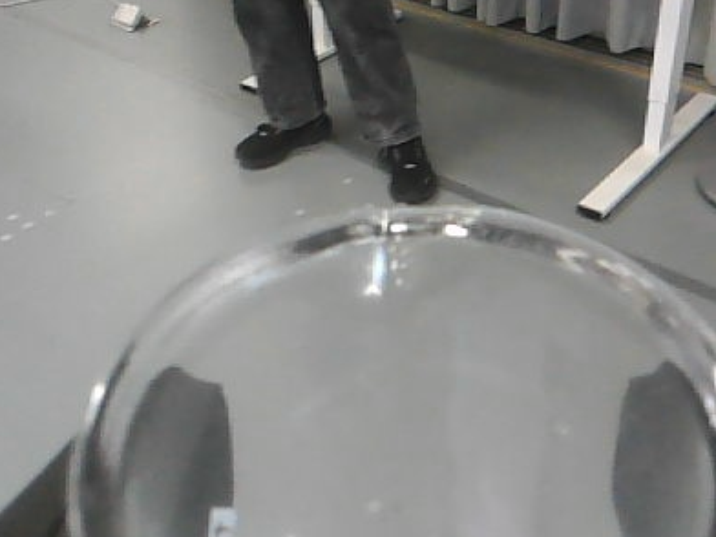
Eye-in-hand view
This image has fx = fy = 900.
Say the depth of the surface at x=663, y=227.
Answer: Roughly 6.2 ft from the viewpoint.
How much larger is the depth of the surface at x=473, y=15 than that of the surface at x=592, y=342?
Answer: 8.8 ft farther.
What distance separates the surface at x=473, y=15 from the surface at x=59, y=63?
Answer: ~4.1 ft
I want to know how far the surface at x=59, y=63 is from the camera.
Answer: 8.7 ft from the camera.
